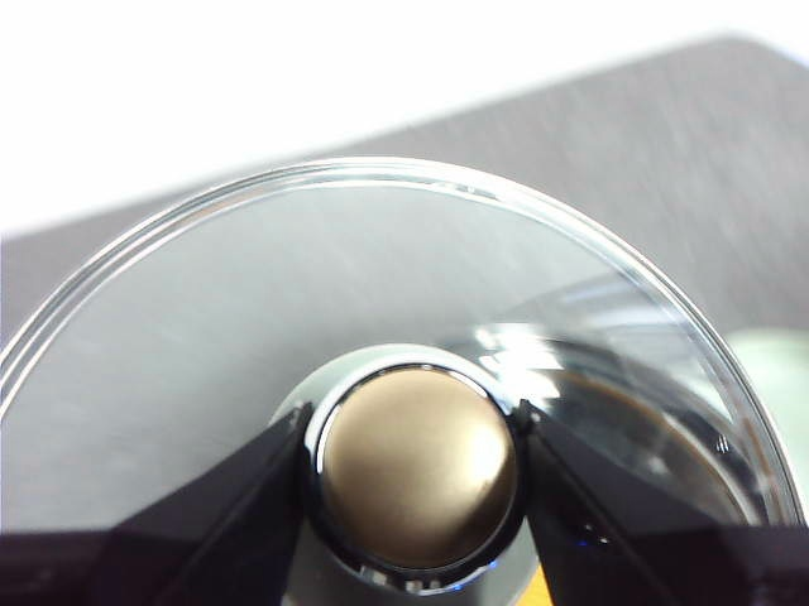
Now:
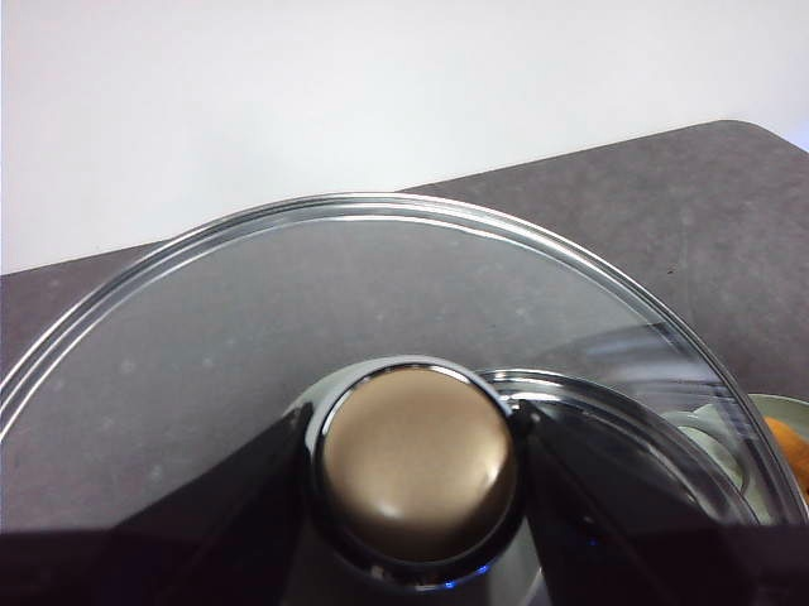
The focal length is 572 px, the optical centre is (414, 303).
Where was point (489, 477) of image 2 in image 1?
moved
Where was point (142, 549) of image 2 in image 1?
on the gripper
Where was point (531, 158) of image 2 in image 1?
[514, 89]
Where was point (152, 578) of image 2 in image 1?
on the gripper
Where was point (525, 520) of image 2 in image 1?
moved
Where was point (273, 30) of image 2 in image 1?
out of view
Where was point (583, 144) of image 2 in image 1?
[569, 70]
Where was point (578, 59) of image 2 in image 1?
out of view
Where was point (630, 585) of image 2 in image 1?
on the gripper
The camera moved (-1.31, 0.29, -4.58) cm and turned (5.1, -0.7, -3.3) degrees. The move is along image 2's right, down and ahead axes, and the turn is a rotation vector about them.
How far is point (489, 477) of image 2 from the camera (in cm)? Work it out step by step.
Same point in image 1: it moved, so can't triangulate
Estimated depth ≈ 10.8 cm
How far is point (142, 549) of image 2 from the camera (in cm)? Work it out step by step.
Same point in image 1: it moves with the camera, so can't triangulate
Estimated depth ≈ 6.7 cm
